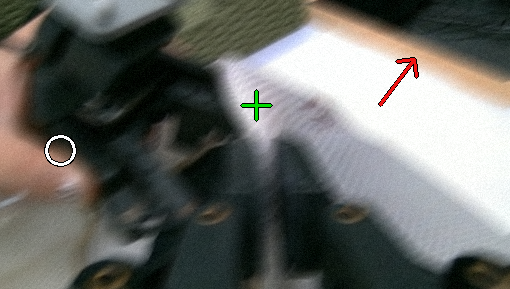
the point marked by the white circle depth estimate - 137 millimeters
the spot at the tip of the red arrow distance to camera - 422 millimeters
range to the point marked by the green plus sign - 140 millimeters
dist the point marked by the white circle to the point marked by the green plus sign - 89 millimeters
